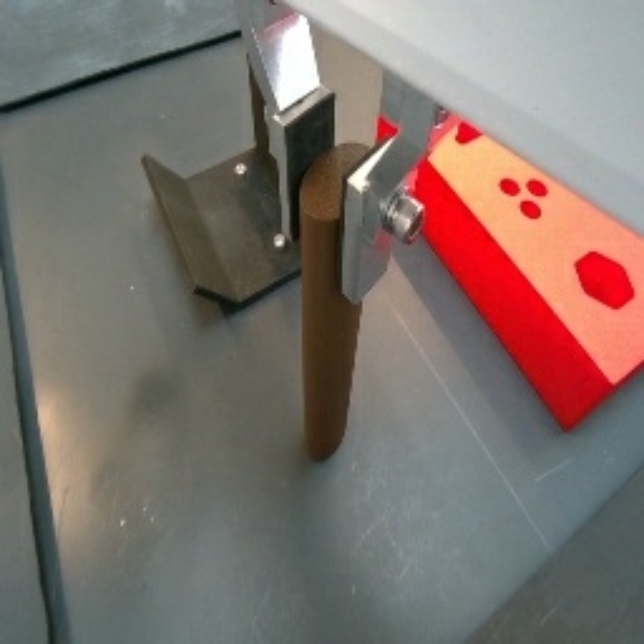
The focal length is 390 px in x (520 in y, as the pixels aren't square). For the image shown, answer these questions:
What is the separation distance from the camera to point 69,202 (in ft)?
1.116

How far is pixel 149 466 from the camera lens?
0.240m

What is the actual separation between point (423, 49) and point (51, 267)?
328 millimetres

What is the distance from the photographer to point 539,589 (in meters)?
0.201

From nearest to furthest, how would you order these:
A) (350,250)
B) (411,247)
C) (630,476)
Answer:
(350,250)
(630,476)
(411,247)

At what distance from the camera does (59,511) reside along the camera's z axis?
22.8 centimetres

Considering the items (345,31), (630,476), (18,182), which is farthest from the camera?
(18,182)

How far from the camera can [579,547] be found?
0.210m

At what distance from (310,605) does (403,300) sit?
169 mm

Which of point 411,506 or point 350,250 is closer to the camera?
point 350,250

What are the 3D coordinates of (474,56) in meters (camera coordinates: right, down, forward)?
(0.027, -0.033, 0.065)

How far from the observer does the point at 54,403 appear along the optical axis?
0.845 feet

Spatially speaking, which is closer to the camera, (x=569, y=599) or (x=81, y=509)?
(x=569, y=599)

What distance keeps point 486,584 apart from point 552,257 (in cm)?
15.6

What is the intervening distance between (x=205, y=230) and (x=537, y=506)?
10.79 inches

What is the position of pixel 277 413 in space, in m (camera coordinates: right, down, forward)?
(-0.024, 0.045, 0.257)

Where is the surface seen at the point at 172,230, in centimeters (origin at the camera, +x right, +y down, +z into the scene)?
(-10.1, -4.9, 27.8)

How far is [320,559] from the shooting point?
21.9cm

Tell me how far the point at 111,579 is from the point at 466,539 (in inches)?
7.83

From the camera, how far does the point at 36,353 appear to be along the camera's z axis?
27.4cm

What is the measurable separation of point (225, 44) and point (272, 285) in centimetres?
28.9

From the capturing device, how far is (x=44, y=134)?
1.251 feet

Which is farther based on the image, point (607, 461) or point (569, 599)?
point (607, 461)
